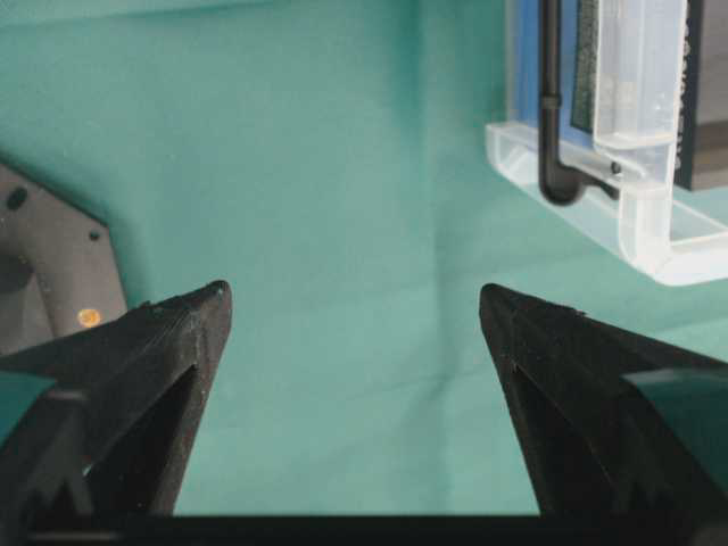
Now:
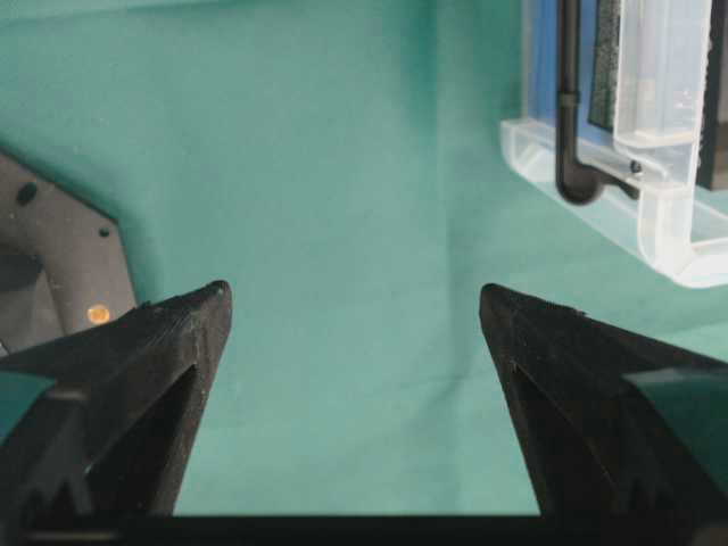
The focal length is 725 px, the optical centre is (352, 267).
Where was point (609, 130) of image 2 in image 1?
[589, 132]
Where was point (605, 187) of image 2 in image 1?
[587, 187]
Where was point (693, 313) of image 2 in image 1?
[677, 312]
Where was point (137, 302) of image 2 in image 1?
[127, 304]
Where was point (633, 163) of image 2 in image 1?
[613, 164]
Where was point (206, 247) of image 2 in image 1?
[196, 250]
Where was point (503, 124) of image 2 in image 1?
[488, 127]
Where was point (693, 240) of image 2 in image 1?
[673, 239]
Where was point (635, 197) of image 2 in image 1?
[615, 197]
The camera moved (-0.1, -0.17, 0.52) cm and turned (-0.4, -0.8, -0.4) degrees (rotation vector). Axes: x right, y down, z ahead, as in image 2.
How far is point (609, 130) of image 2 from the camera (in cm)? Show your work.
Same point in image 1: (589, 132)
Lens distortion: small
Without the rotation = (589, 132) rotated by (0.4, 0.8, 0.4) degrees = (602, 128)
Parallax in x = 602 - 609 = -7 px, too small to triangulate
Estimated depth ≈ 32.6 cm
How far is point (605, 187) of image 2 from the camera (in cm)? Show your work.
Same point in image 1: (587, 187)
Lens distortion: small
Without the rotation = (587, 187) rotated by (0.4, 0.8, 0.4) degrees = (599, 183)
Parallax in x = 599 - 605 = -6 px, too small to triangulate
Estimated depth ≈ 31.6 cm
